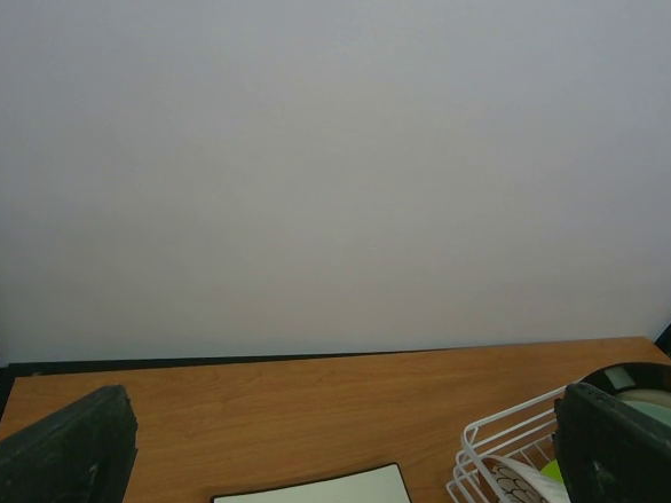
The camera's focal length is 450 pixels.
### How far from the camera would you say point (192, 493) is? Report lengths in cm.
47.2 cm

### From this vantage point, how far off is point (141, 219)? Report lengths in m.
0.496 m

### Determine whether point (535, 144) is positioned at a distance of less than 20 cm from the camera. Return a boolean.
false

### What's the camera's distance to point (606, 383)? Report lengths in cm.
52.2 cm

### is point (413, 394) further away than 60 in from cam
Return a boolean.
false

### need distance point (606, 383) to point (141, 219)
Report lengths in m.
0.568 m

